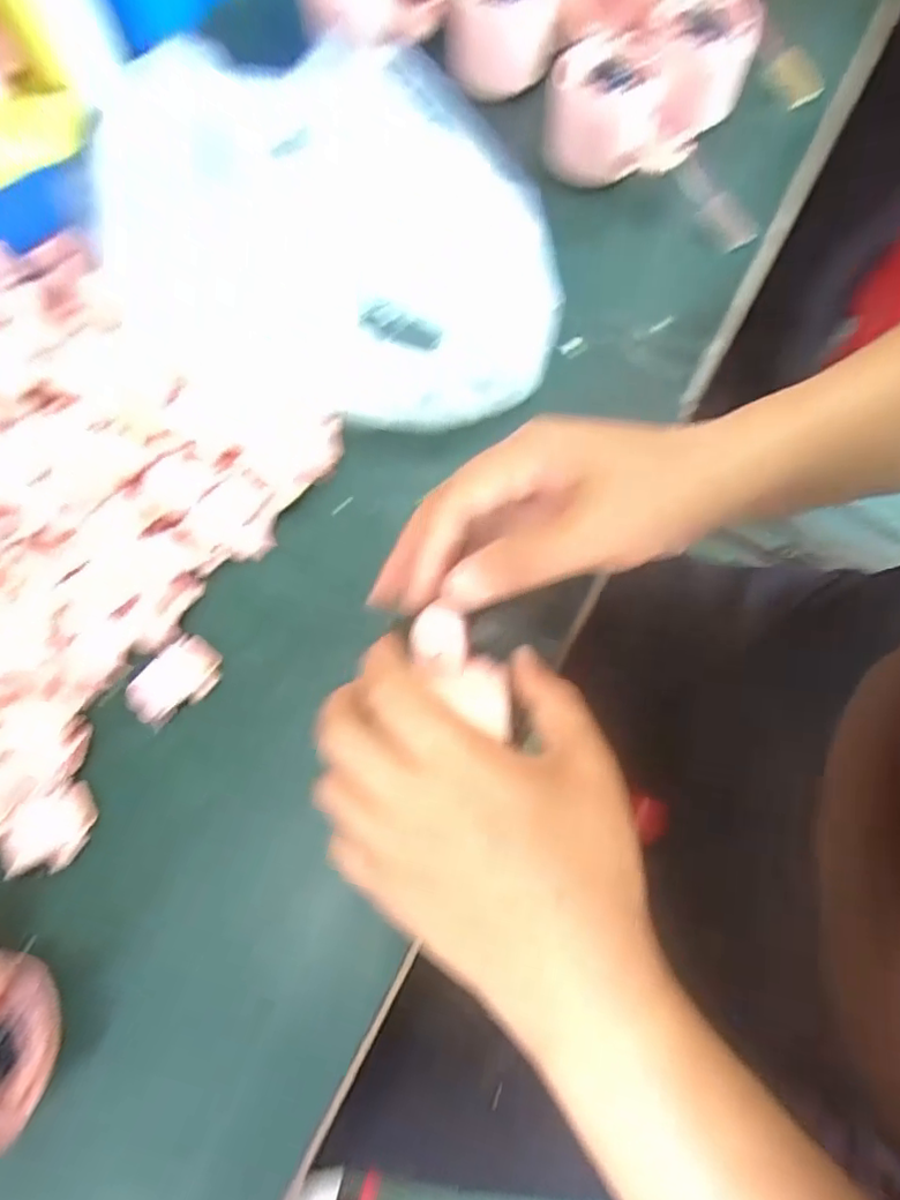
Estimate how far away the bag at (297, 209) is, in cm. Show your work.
Edges: (93, 234), (550, 234)
Physical span ≈ 23.8 cm
Span in the image = 550 − 93 = 457 px
Focal length ≈ 690 px
Depth = focal length × physical span / span in the image = 690 × 23.8 / 457 = 35.9 cm
